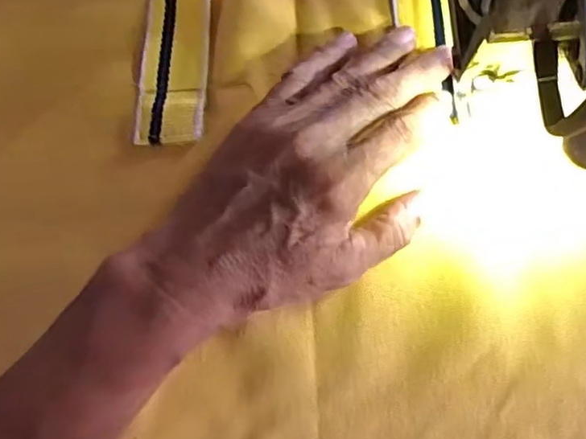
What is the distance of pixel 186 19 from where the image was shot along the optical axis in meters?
0.336

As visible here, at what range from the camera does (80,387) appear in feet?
0.866

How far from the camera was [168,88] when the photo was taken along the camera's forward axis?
0.331m

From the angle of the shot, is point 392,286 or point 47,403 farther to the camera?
point 392,286

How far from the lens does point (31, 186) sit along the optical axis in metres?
0.325

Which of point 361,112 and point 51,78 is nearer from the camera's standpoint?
point 361,112

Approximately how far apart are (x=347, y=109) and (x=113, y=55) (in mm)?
136

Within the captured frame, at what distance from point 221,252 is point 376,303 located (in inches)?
3.13

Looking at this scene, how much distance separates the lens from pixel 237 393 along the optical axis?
1.006 feet

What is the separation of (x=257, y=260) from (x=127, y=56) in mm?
142

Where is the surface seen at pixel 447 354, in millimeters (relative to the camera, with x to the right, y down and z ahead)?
(74, 64, 288)

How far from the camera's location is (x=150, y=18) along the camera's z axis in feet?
1.116

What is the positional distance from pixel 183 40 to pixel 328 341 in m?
0.170

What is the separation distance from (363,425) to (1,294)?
0.575 ft

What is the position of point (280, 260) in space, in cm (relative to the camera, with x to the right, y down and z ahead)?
(-0.3, 1.7, 26.8)

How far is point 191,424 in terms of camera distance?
308 millimetres

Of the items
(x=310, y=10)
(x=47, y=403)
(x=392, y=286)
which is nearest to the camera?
(x=47, y=403)

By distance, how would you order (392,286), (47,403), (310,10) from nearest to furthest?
(47,403), (392,286), (310,10)

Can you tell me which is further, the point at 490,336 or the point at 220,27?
the point at 220,27

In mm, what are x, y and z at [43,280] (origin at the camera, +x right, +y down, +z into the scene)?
(-108, 27, 311)

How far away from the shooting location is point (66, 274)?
31.0 cm

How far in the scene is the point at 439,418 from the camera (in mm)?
286

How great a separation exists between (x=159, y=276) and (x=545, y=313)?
17.3 cm
